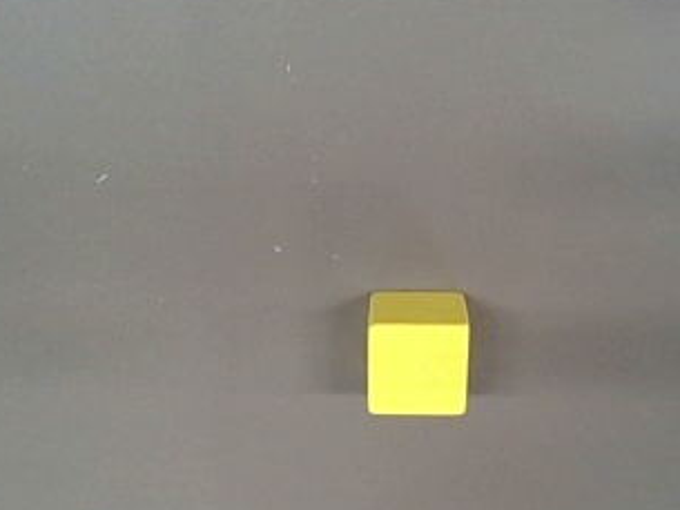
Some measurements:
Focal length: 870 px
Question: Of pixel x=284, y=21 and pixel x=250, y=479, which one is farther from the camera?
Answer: pixel x=250, y=479

